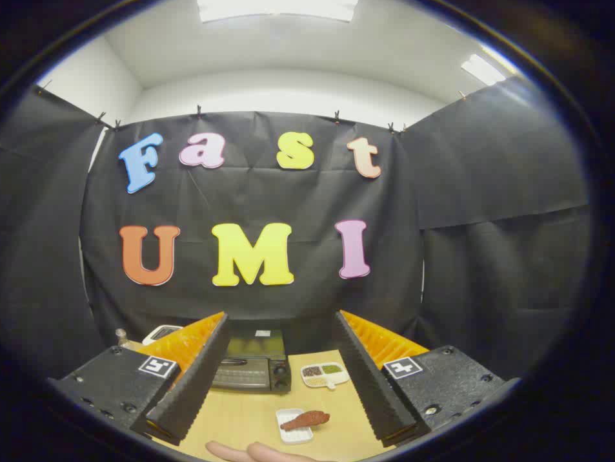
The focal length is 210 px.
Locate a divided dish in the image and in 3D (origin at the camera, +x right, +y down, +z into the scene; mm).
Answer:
[325,374], at (82, 576, 558)

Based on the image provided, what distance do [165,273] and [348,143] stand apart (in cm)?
117.1

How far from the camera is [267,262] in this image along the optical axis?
855mm

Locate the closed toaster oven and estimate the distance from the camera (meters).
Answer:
(252, 363), 0.418 meters

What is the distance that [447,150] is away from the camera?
2.646ft

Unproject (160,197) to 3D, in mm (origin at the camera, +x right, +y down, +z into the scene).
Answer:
(-662, -181, 760)

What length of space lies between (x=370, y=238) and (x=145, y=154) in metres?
1.244

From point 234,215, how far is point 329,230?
426mm

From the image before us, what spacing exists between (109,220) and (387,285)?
1.421 m

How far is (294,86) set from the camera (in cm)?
120.8

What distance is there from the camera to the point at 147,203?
73.5 cm

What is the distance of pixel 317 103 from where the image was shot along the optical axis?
3.937ft

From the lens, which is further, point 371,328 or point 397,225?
point 397,225

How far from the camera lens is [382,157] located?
1.062m

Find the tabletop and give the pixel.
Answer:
(248, 417)

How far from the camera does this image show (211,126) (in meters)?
0.877

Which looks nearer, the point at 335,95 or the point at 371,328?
the point at 371,328

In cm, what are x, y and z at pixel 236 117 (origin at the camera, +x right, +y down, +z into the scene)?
(-36.3, -70.5, 91.3)

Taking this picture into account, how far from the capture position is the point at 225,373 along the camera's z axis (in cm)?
49.3

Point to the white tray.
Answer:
[298, 437]
